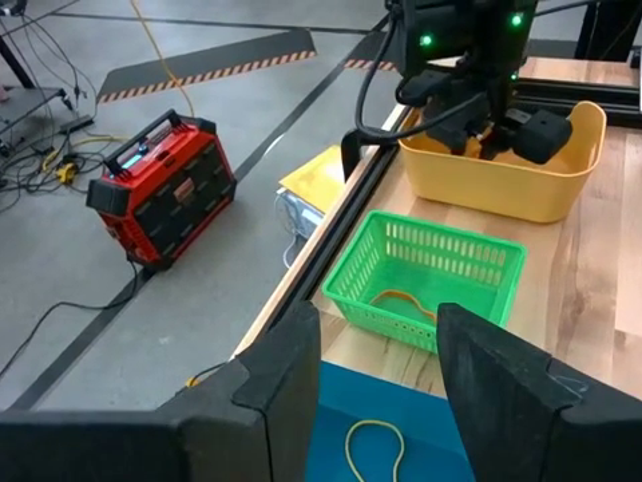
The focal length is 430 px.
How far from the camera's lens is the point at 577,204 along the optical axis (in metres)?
0.47

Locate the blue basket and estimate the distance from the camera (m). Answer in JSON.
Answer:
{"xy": [351, 415], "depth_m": 0.350}

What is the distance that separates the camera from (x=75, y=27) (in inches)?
153.94

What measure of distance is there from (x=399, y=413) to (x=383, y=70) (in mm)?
2471

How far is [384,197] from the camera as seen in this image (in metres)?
0.53

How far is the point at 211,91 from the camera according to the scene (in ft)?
8.76

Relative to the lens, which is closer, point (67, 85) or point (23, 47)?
point (67, 85)

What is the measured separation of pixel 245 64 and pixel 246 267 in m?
1.77

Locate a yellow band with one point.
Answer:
(369,449)

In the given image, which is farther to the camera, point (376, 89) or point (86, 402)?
point (376, 89)

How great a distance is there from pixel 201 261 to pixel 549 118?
4.788 feet

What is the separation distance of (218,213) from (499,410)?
185.4cm

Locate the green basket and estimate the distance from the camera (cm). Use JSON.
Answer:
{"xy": [424, 273], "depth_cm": 43.5}

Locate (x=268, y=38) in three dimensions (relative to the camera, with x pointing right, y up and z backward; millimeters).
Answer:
(-373, 1442, -3106)

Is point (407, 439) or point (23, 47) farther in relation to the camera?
point (23, 47)

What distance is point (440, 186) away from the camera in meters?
0.48

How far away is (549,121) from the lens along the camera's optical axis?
0.42 m

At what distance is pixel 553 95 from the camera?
0.60 meters

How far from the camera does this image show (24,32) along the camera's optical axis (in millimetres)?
3761

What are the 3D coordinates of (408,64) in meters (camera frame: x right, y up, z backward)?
(0.080, 0.159, -0.390)
